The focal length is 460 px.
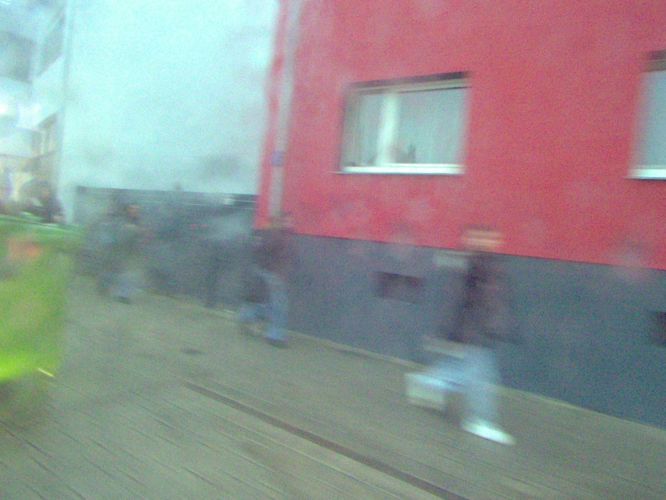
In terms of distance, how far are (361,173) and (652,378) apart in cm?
390

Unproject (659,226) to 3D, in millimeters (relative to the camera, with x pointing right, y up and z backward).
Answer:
(3123, 217, -4352)

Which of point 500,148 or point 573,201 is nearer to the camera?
point 573,201

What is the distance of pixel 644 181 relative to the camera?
447 cm

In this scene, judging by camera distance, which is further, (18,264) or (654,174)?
(654,174)

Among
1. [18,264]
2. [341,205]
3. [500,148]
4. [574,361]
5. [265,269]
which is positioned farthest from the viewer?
[341,205]

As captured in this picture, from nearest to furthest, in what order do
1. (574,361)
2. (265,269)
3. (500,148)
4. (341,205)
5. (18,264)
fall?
(18,264), (574,361), (500,148), (265,269), (341,205)

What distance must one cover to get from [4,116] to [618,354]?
16224mm

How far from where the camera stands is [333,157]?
21.3ft

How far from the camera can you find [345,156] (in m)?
6.56

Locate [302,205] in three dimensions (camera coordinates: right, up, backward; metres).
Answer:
(-0.44, 0.61, -6.74)

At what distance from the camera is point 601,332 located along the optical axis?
459cm

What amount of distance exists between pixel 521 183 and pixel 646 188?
1171 millimetres

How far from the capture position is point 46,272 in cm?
343

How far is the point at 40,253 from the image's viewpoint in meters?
3.38

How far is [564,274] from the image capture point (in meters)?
4.80

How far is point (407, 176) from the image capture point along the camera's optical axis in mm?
5839

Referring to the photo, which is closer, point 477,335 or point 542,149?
point 477,335

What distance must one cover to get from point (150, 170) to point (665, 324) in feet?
36.1

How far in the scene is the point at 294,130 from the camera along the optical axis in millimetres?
6860

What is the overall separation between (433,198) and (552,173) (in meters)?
1.36

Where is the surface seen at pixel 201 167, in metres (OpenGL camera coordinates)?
(-3.57, 2.16, -12.70)

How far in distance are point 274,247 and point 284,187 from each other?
1.35 meters
